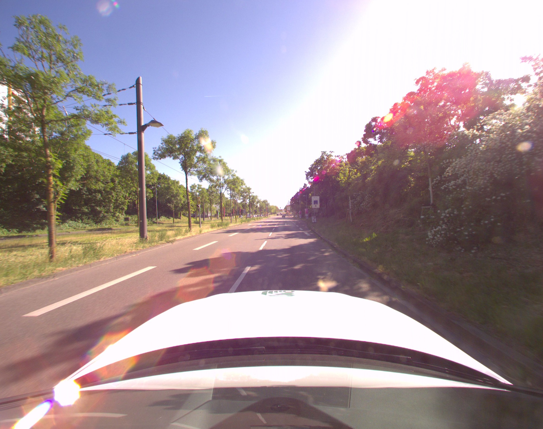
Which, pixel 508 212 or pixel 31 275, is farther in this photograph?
pixel 508 212

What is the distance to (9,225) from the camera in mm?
22244

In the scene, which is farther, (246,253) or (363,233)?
(363,233)

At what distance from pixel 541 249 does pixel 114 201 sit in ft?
159

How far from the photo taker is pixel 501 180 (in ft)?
18.5

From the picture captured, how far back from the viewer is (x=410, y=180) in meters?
14.3

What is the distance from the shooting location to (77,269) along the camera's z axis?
5.68 metres

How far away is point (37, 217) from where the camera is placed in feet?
85.9

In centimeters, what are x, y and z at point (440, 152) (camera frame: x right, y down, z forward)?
(917, -332, 1129)

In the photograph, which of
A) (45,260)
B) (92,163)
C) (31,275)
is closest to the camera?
(31,275)

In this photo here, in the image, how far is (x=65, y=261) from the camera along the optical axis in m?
5.92

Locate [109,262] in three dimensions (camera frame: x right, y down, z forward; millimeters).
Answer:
(-5506, 1623, 6726)

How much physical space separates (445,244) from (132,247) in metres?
11.4

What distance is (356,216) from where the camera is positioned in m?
19.1

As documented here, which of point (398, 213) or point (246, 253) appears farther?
point (398, 213)

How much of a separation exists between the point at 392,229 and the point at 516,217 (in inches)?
176

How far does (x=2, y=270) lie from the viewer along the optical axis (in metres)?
4.89

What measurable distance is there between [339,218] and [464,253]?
1901 centimetres

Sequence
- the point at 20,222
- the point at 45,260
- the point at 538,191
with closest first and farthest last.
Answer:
1. the point at 45,260
2. the point at 538,191
3. the point at 20,222

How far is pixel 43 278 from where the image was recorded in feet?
15.9

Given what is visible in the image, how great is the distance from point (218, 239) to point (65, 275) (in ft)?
25.2

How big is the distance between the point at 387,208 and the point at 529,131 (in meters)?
11.4

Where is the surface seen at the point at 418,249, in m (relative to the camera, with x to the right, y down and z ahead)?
(4.74, 1.17, 6.70)
